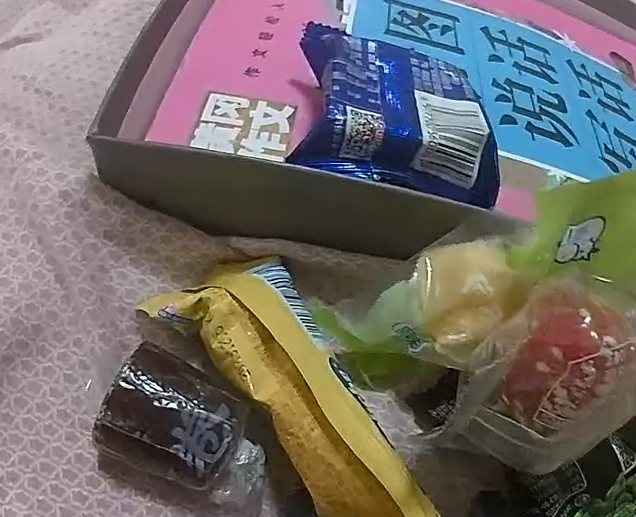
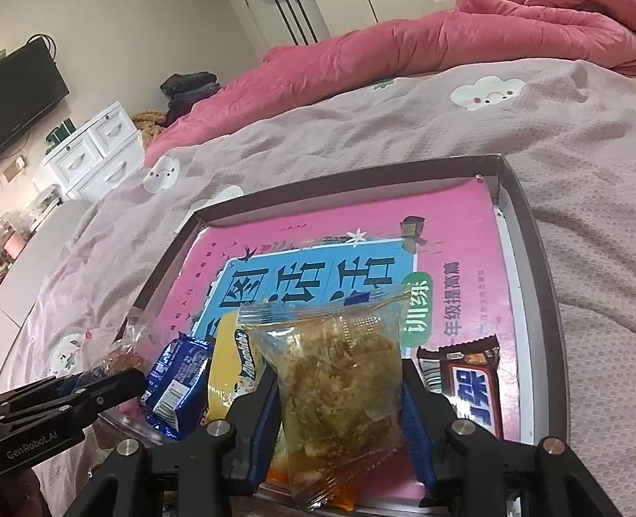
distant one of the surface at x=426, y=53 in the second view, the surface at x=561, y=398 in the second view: The surface at x=426, y=53 in the second view.
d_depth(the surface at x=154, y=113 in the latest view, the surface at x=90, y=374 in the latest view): 54.4 inches.
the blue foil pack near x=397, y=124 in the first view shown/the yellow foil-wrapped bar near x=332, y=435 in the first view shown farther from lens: The blue foil pack.
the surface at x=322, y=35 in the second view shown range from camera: 101.6 inches.
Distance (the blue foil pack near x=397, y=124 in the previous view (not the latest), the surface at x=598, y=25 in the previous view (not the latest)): 9.4 inches.
